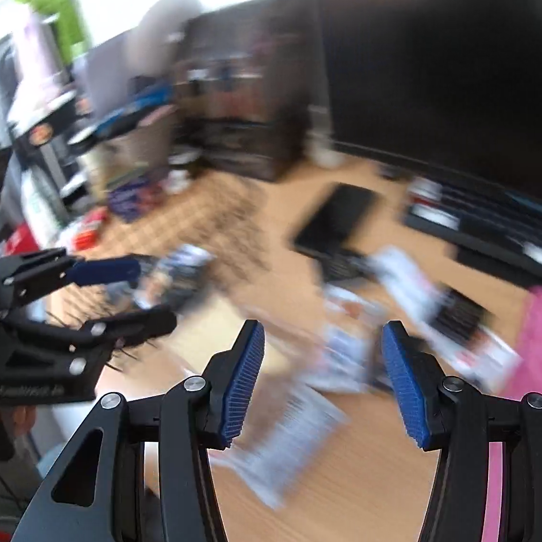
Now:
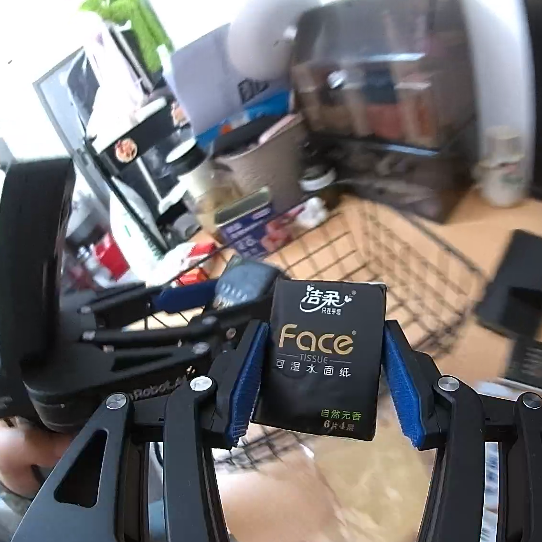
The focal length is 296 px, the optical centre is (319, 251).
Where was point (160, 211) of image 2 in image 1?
[65, 193]
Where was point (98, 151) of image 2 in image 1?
[17, 136]
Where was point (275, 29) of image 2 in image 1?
[163, 34]
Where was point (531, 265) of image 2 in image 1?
[346, 208]
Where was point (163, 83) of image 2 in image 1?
[76, 77]
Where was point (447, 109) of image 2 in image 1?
[276, 92]
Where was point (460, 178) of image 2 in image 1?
[295, 148]
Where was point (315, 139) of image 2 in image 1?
[187, 123]
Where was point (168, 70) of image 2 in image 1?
[80, 66]
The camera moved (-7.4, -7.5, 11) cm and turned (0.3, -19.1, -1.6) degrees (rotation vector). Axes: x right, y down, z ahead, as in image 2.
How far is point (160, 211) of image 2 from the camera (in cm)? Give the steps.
Same point in image 1: (65, 193)
Lens distortion: too large to triangulate
Estimated depth ≈ 80.7 cm
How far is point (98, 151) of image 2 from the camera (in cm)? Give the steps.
Same point in image 1: (17, 136)
Lens distortion: too large to triangulate
Estimated depth ≈ 42.2 cm
